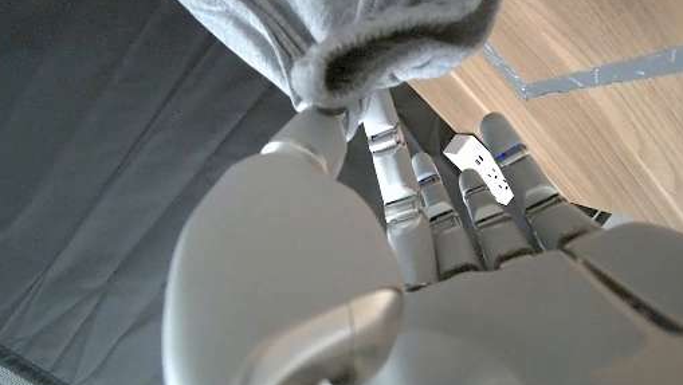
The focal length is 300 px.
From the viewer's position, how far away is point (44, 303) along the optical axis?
57.9cm

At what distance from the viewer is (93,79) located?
538 mm

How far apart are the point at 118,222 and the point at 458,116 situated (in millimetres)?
618

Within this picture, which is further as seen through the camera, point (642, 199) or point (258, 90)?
point (258, 90)

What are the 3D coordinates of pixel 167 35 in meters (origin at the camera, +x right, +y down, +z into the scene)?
(-0.281, -0.236, 0.539)

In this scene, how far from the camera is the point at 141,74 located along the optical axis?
0.542 metres

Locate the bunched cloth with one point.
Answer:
(348, 42)

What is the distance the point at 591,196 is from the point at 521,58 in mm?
227

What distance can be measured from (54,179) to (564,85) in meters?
0.739

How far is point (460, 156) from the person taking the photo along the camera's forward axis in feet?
1.718

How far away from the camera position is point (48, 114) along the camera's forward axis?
1.774 feet

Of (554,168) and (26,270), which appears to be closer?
(554,168)

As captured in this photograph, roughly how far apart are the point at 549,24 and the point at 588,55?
0.037 m

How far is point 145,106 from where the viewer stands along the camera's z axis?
548 mm

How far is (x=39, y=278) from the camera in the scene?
57.3cm

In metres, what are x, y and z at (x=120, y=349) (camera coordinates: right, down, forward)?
(-0.406, 0.270, 0.598)

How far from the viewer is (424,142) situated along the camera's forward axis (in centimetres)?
58.7

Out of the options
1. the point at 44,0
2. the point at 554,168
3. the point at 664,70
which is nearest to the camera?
the point at 664,70
